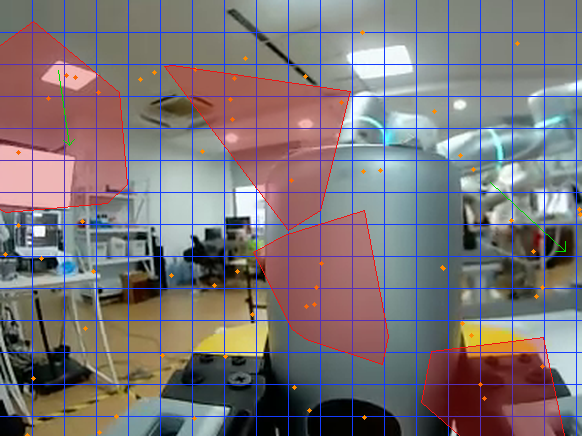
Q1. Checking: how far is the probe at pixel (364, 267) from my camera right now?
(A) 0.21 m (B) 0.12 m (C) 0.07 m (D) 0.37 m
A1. C

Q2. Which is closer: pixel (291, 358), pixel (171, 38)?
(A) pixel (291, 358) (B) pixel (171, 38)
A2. A

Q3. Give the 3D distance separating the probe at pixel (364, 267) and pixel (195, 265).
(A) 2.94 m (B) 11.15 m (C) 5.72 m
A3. C

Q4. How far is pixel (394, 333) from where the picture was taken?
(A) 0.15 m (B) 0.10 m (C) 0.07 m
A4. C

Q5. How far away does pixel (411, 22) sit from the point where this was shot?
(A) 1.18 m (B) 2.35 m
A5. B

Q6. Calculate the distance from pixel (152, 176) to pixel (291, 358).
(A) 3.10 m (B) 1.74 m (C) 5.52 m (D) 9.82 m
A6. C

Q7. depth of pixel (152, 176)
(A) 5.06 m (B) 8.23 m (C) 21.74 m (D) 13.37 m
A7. A

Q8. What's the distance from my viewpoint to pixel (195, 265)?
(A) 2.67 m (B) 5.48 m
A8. B

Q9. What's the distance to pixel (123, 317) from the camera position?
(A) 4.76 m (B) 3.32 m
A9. B

